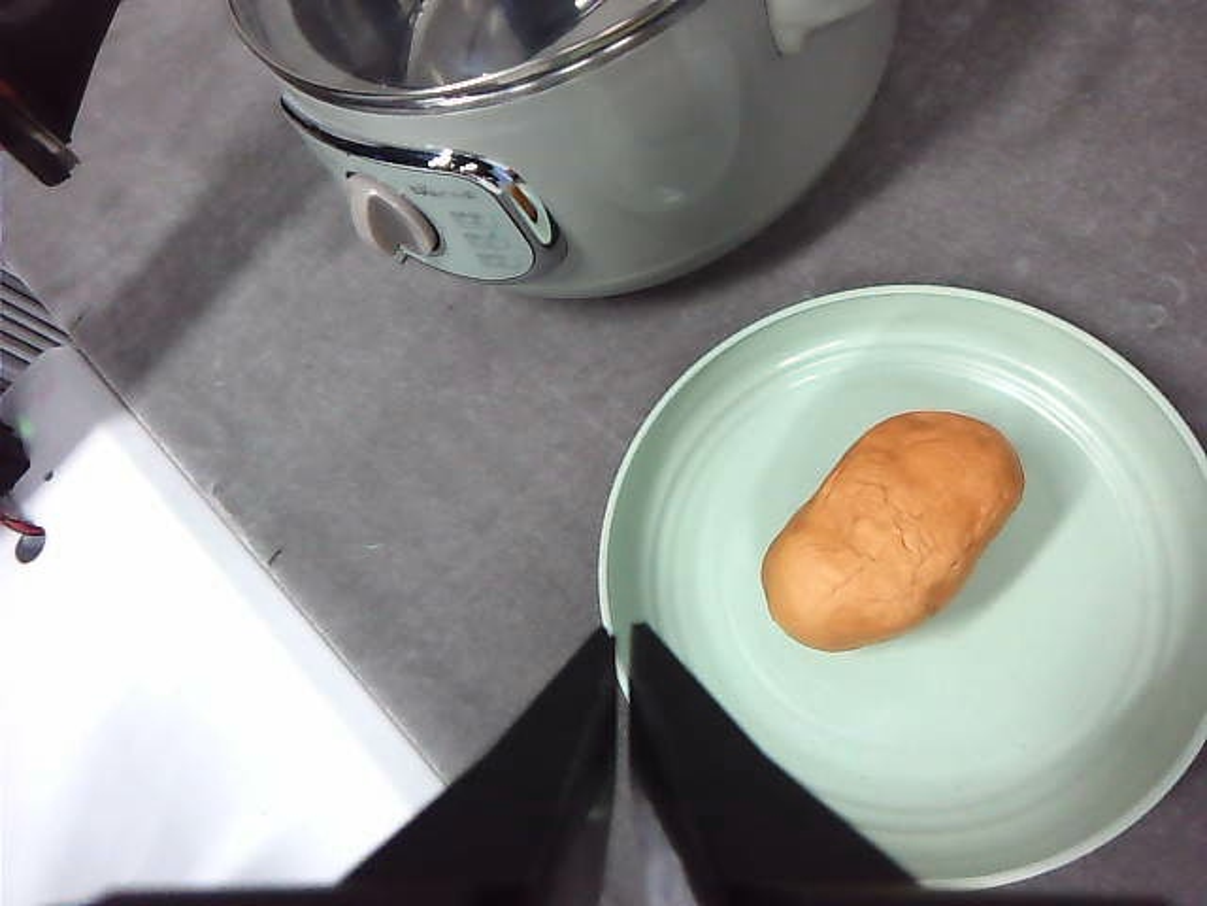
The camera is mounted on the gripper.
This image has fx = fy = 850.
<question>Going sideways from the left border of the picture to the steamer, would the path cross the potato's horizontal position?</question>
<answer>no</answer>
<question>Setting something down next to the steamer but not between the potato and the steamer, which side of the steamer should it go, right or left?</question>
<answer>left</answer>
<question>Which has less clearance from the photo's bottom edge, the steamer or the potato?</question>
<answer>the potato</answer>
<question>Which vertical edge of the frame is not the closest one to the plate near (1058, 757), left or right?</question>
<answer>left</answer>
